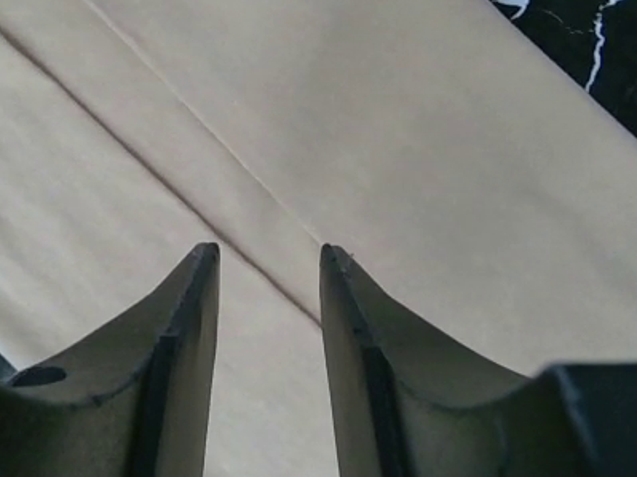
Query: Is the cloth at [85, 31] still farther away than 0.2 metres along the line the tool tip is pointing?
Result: No.
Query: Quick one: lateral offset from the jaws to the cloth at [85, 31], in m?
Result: Left by 0.071 metres.
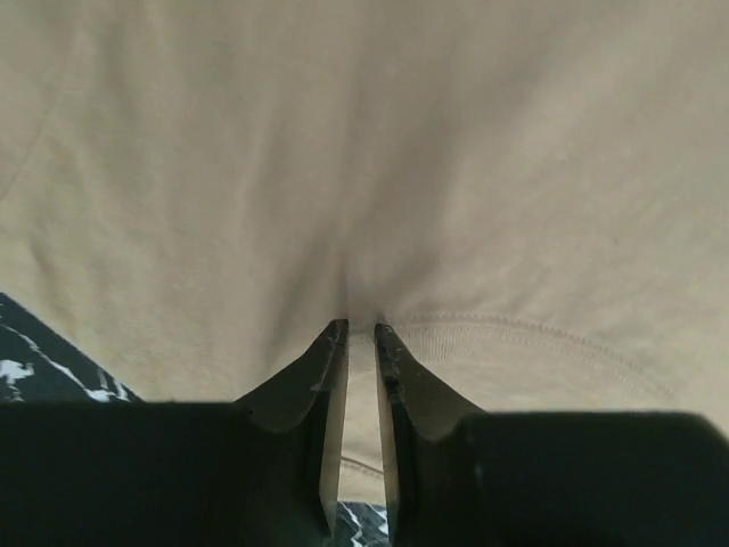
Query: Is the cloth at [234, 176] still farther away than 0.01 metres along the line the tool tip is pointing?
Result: Yes.
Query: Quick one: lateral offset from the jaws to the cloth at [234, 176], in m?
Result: Left by 0.037 metres.
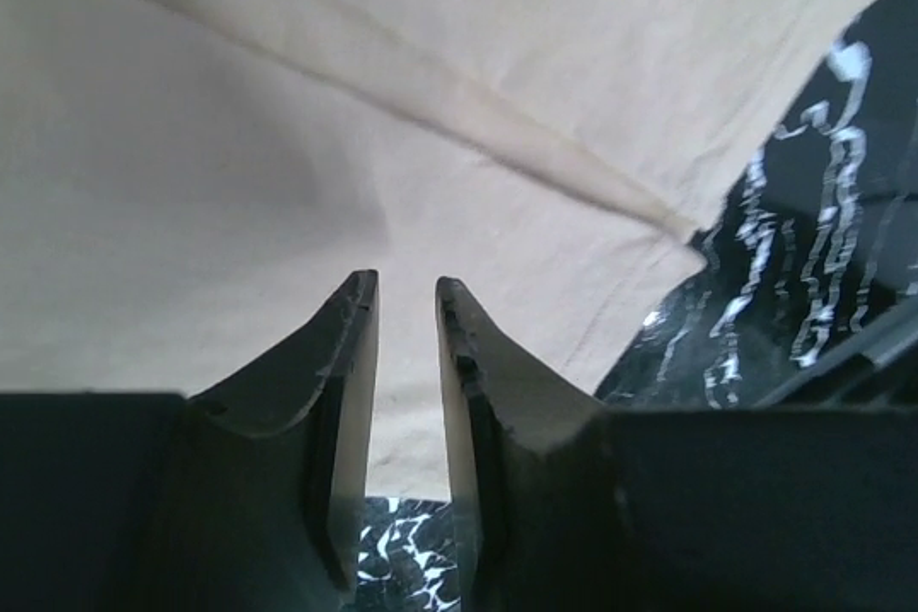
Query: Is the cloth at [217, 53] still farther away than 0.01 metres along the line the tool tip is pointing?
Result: Yes.
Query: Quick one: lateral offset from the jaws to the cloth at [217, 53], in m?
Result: Left by 0.038 metres.
